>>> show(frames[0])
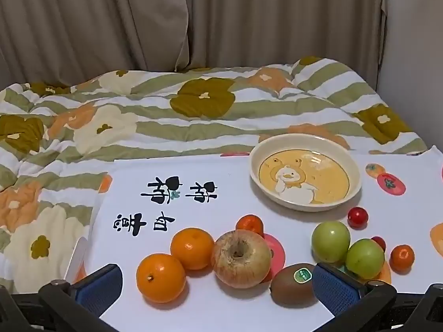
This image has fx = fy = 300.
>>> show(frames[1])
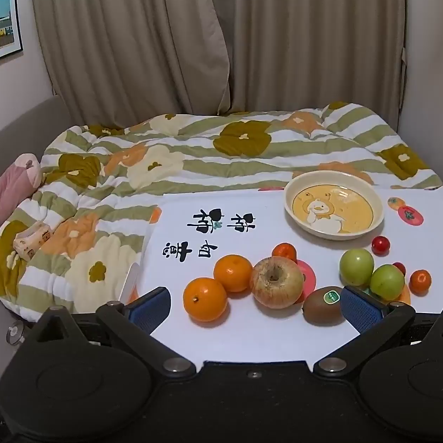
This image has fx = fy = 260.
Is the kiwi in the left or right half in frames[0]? Right.
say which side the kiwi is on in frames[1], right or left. Right.
